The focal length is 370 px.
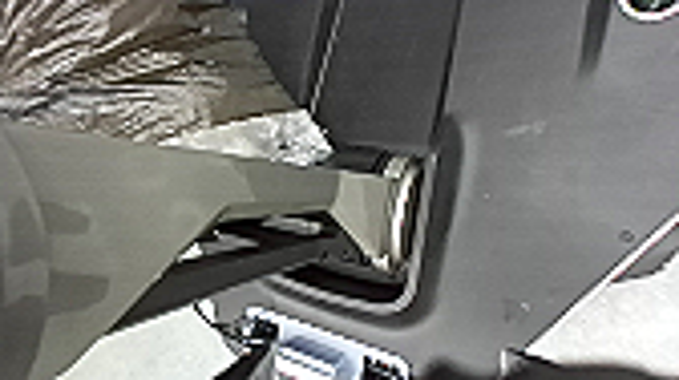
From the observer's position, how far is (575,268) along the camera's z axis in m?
0.346

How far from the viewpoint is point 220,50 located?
1.014ft

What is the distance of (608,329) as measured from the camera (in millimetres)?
575

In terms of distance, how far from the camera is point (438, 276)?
0.390 meters

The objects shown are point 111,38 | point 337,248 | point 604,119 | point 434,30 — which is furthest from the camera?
point 434,30

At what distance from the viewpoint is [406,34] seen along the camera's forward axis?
43.5 cm

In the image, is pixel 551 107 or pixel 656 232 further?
pixel 551 107

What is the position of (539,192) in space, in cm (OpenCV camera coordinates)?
(20.0, 0.2, 36.3)

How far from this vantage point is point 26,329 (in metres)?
0.098

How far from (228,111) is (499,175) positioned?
0.272 meters

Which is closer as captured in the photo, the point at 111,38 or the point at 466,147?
the point at 111,38

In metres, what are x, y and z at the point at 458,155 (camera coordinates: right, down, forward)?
(0.128, -0.037, 0.390)

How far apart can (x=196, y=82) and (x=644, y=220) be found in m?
0.403

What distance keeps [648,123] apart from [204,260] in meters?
0.393

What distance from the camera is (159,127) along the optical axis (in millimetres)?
272

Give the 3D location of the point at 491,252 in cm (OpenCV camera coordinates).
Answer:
(15.6, 6.4, 37.4)

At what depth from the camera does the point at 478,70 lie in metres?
0.391

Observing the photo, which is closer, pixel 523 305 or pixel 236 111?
pixel 236 111

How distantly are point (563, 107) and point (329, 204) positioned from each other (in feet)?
0.864

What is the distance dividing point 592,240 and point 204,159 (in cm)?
35.6

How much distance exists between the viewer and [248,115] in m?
0.332

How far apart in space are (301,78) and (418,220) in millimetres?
258

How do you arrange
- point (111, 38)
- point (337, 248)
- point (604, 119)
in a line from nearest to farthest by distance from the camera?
point (111, 38) → point (337, 248) → point (604, 119)
